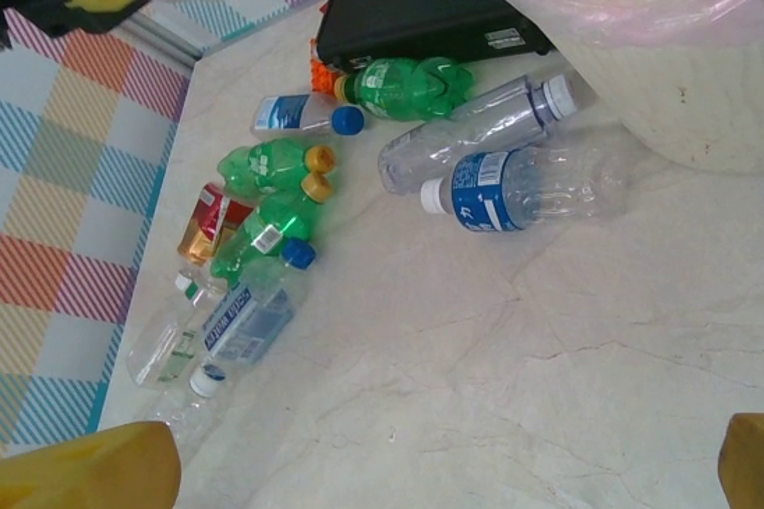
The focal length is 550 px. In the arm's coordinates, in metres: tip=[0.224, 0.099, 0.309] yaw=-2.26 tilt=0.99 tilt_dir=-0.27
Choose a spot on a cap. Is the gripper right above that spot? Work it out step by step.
Cap: at (558, 89)
Going straight down, the gripper lands at: (715, 469)
Offset right in the image: about -0.052 m
Offset up in the image: about 0.272 m
Image right, in the arm's axes = (cos(yaw), sin(yaw)) = (cos(-2.26), sin(-2.26)) = (-0.636, -0.772)
Image up, in the arm's axes = (-sin(yaw), cos(yaw)) = (0.772, -0.636)
Move = offset right * image right + offset up * image up = -0.052 * (-0.636, -0.772) + 0.272 * (0.772, -0.636) = (0.243, -0.133) m
New position = tip + move = (0.224, 0.099) + (0.243, -0.133) = (0.467, -0.034) m
Distance to move = sqrt(0.243^2 + (-0.133)^2) = 0.277 m
Lined up (within 0.02 m)? 0.277 >= 0.02, so no
